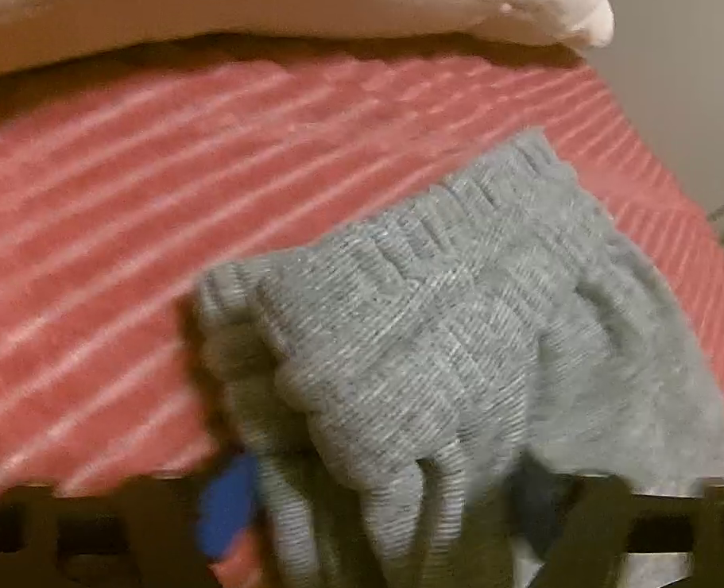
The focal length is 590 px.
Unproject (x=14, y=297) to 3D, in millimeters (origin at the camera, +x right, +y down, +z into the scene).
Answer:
(-90, 1, 136)

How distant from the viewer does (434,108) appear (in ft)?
0.936

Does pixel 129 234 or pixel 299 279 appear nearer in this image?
pixel 299 279

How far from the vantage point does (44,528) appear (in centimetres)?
7.6

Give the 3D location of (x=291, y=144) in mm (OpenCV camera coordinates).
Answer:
(-26, -56, 216)

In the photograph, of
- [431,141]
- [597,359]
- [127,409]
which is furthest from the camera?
[431,141]

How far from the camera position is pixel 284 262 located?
128 millimetres

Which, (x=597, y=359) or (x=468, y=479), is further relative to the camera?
(x=597, y=359)

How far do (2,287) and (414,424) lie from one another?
0.358ft

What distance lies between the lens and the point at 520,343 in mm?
144

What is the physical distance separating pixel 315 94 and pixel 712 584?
22.2 cm

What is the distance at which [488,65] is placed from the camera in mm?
349

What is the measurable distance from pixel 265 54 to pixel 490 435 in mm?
179

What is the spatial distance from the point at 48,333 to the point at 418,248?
0.096 m

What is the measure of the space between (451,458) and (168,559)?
0.067 metres

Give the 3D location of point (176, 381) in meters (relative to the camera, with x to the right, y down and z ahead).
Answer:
(-0.049, 0.023, 0.152)

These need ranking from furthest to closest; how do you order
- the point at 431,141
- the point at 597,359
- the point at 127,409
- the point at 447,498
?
1. the point at 431,141
2. the point at 597,359
3. the point at 127,409
4. the point at 447,498

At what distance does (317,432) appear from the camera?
118mm

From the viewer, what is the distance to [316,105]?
23.3 centimetres

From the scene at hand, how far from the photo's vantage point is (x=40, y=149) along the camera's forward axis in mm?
158

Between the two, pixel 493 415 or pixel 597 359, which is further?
pixel 597 359

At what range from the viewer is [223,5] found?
17.9 cm
